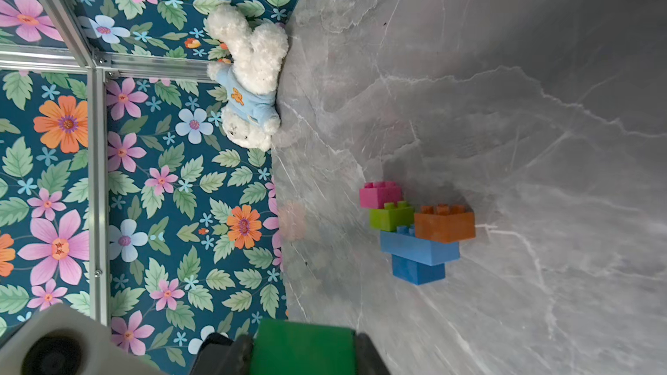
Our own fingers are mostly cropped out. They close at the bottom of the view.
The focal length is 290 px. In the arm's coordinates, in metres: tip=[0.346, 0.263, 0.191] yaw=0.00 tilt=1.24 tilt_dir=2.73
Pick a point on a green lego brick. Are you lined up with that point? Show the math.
Green lego brick: at (300, 359)
Where the gripper would land if it went straight down: (607, 278)
Offset right in the image ≈ 0.012 m (measured in the arm's xy plane; from this camera angle, the point appears left of the landing spot)
Offset up in the image ≈ 0.005 m (measured in the arm's xy plane; from this camera angle, the point appears below the landing spot)
Image right, in the arm's axes = (cos(yaw), sin(yaw)) = (cos(0.00), sin(0.00)) = (1.000, 0.000)
Image up, in the arm's axes = (-sin(yaw), cos(yaw)) = (0.000, 1.000)
Move = offset right × image right + offset up × image up = 0.012 × (1.000, 0.000) + 0.005 × (0.000, 1.000) = (0.012, 0.005) m
Goal = tip + move = (0.346, 0.263) + (0.012, 0.005) = (0.358, 0.268) m
Distance to move = √(0.012² + 0.005²) = 0.013 m
Lined up (within 0.02 m)? 0.013 < 0.02, so yes
